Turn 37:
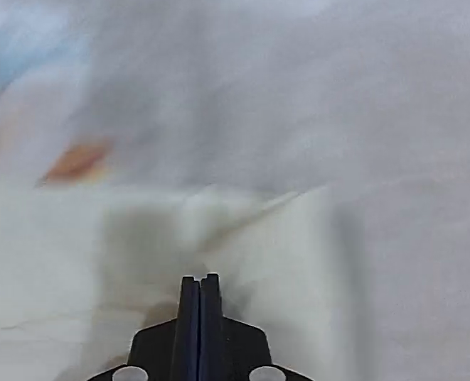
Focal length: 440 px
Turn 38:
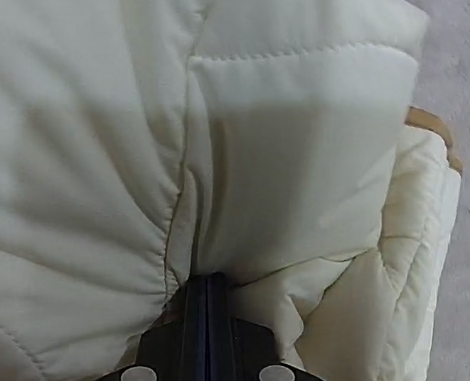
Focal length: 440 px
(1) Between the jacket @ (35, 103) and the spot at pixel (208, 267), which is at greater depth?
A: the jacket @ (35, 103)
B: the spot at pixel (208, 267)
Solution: B
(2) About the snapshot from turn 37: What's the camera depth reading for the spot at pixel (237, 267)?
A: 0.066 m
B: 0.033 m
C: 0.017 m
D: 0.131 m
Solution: D
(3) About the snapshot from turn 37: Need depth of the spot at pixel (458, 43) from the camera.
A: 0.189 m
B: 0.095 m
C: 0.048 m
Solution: A
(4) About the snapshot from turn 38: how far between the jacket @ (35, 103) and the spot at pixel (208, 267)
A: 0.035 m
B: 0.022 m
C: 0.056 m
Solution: C
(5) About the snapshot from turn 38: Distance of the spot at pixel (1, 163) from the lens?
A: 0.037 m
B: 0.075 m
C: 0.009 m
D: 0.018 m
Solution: B
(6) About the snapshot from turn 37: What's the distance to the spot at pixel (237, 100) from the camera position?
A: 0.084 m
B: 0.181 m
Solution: B
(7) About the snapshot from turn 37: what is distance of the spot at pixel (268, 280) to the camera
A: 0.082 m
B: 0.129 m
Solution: B
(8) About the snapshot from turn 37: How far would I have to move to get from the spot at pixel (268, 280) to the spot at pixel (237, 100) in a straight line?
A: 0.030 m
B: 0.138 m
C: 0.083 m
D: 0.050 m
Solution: C
